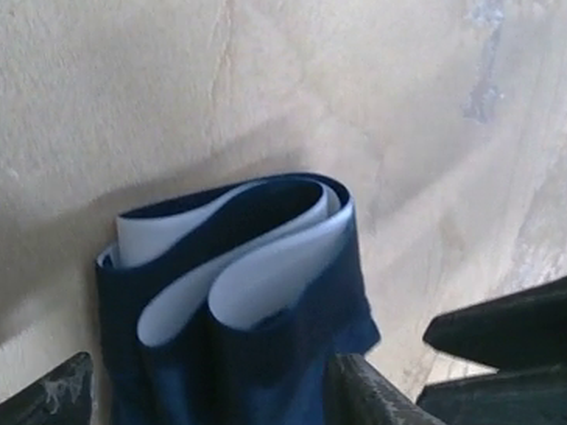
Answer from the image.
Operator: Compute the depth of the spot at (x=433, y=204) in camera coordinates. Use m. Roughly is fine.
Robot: 0.29m
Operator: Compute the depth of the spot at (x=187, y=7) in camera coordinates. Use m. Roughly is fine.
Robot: 0.17m
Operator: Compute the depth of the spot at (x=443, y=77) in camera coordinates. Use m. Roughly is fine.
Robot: 0.27m
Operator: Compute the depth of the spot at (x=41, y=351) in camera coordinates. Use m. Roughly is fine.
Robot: 0.16m
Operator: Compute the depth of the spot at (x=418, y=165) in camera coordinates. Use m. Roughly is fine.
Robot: 0.27m
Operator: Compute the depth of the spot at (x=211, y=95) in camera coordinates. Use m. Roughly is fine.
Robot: 0.18m
